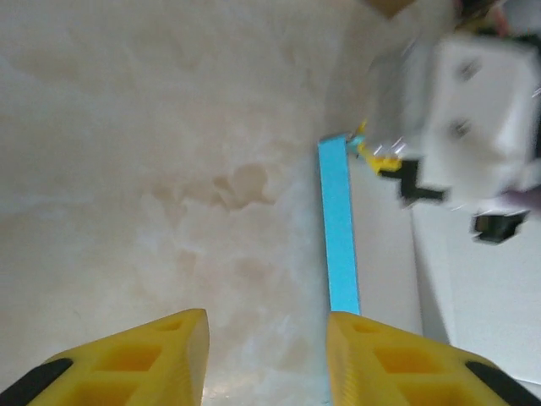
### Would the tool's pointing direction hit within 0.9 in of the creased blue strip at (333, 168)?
nope

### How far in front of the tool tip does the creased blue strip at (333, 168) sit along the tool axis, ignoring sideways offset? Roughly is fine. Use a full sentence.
The gripper's remaining advance to be level with the creased blue strip at (333, 168) is 14 cm.

